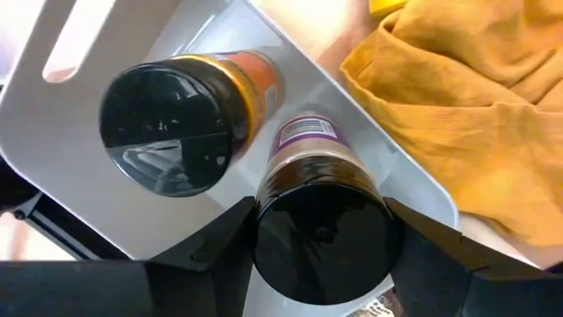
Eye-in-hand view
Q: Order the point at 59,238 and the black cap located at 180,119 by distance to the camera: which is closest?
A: black cap located at 180,119
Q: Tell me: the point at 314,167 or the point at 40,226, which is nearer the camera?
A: point at 314,167
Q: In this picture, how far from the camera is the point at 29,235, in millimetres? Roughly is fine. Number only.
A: 267
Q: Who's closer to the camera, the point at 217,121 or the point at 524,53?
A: point at 217,121
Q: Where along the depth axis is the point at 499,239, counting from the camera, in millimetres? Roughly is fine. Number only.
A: 171
